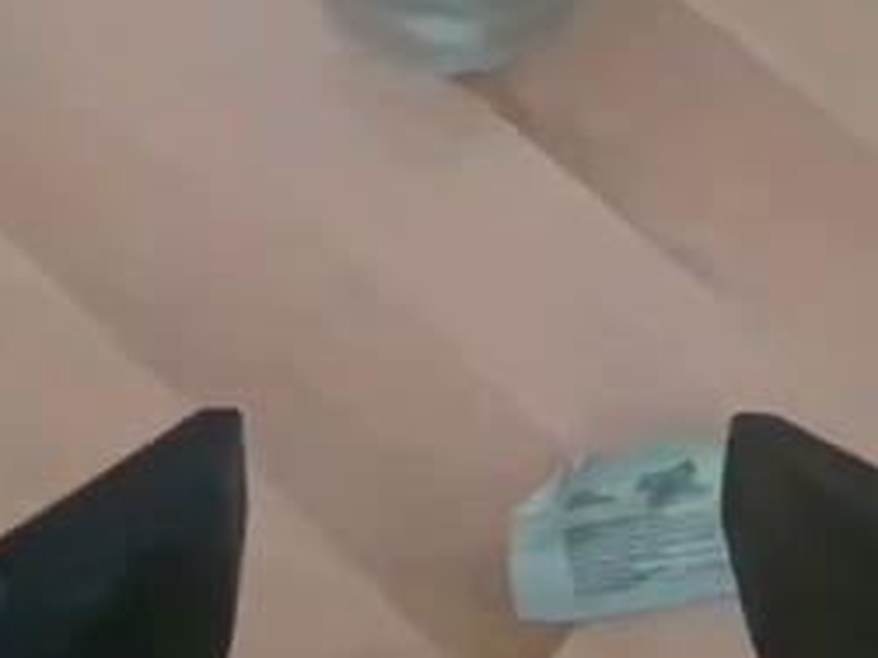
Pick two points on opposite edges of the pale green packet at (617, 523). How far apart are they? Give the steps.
Physical size ≈ 3.2 cm
Opposite edges: (607, 456), (631, 611)
Size in pixels = √((631 - 607)² + (611 - 456)²) = 157 px
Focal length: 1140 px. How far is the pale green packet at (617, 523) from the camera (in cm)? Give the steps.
Depth = focal length × physical size / size in pixels = 1140 × 3.2 / 157 = 23.2 cm
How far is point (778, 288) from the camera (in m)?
0.247
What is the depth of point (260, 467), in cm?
24.4
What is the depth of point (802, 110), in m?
0.255
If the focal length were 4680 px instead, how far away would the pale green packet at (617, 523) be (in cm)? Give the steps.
Depth = focal length × physical size / size in pixels = 4680 × 3.2 / 157 = 95.4 cm
